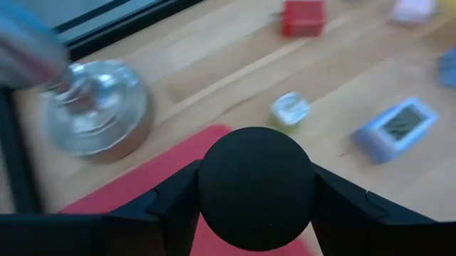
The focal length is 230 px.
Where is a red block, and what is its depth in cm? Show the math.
Location: (304, 13)
Opposite edges: (283, 18), (325, 18)
Apparent size = 325 - 283 = 42 px
True size ≈ 5.8 cm
Depth = focal length · true size / apparent size = 230 · 5.8 / 42 = 31.8 cm
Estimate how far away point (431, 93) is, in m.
0.297
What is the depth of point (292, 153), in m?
0.087
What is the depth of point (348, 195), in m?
0.070
